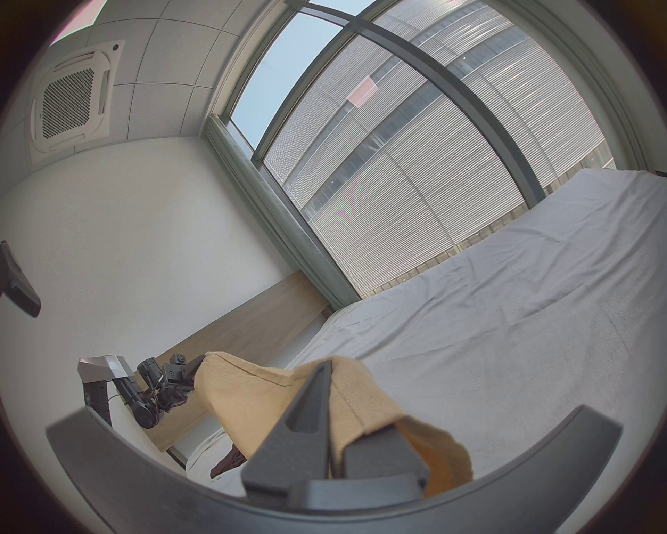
[request] What depth does the camera see point (386, 139) at? I need it in m.
[reply] About 1.00m
[request] Work out how far point (270, 105) is from the camera's viewpoint. I need it in m.
[reply] About 1.29m
[request] How far does the camera sit from point (318, 147)? I need it in m.
[reply] About 1.26m
[request] Depth of point (171, 219) from the viewer? I need it in m.
[reply] About 1.05m
[request] between point (248, 324) and point (324, 233) which is further from camera
[reply] Point (324, 233)
[request] What depth would a depth sensor at the camera report for point (229, 134)? I need it in m.
[reply] About 1.40m
[request] Distance from point (318, 147) to point (386, 139)? I need it in m.
[reply] About 0.54m
